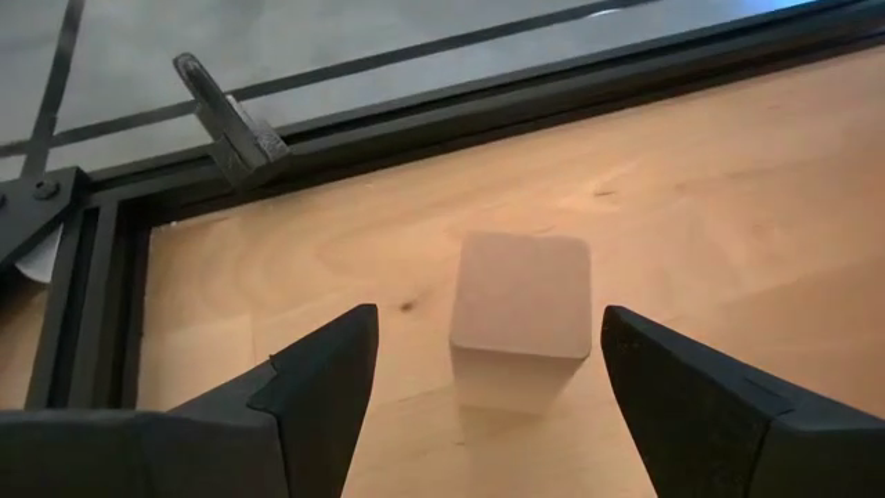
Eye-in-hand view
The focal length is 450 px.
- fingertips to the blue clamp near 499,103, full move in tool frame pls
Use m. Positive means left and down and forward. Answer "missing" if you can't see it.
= missing
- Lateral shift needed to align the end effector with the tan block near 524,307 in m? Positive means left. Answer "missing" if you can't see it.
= -0.007
